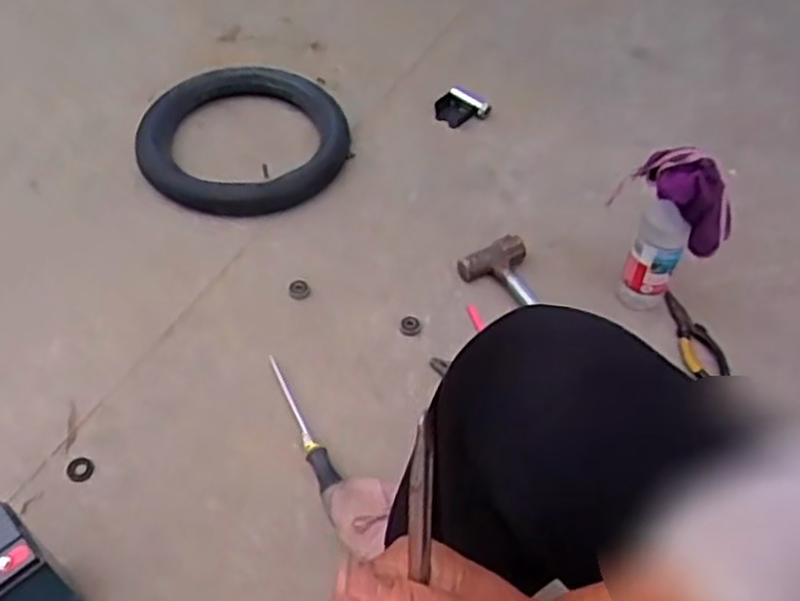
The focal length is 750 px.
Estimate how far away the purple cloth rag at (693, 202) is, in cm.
90.7
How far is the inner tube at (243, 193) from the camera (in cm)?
118.7
